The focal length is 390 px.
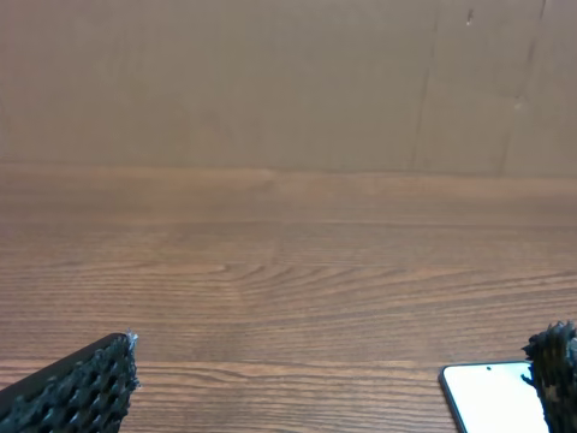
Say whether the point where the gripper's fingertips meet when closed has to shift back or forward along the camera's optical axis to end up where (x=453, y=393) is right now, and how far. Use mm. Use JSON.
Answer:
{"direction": "forward", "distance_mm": 171}

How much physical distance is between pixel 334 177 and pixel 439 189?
15.8cm

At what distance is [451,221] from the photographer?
480 mm

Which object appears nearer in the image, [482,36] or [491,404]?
[491,404]

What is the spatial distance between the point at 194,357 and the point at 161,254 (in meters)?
0.153

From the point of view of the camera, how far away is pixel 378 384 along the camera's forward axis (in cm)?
28.0

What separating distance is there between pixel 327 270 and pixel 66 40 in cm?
48.5

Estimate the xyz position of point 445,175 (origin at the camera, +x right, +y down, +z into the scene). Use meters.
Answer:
(0.252, -0.067, 0.608)

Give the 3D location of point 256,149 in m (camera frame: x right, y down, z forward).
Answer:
(-0.048, -0.104, 0.618)

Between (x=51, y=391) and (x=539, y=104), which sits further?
(x=539, y=104)

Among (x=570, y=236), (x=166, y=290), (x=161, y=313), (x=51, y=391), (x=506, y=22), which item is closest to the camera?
(x=51, y=391)

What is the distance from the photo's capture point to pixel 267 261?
415mm

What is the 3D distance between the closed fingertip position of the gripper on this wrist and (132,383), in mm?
47

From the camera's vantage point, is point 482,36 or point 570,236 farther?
point 482,36

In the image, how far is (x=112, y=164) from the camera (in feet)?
2.116

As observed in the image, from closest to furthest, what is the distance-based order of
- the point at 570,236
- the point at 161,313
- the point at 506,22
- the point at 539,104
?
the point at 161,313 → the point at 570,236 → the point at 506,22 → the point at 539,104

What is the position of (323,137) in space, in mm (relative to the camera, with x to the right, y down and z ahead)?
(56, -122, 602)

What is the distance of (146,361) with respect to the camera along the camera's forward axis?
12.07 inches

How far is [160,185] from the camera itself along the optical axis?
22.67 inches

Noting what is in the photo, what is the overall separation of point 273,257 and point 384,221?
0.154 metres

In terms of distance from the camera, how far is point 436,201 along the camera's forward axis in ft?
1.737

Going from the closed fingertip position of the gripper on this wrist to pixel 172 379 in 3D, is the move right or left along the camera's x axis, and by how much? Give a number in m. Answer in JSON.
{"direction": "left", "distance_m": 0.091}

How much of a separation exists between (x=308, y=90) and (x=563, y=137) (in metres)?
0.406

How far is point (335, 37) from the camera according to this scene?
0.536 m

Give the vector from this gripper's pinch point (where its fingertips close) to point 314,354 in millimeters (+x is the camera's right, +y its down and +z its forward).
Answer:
(13, 74, 211)

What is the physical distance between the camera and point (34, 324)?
34.3cm

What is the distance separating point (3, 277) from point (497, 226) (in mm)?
543
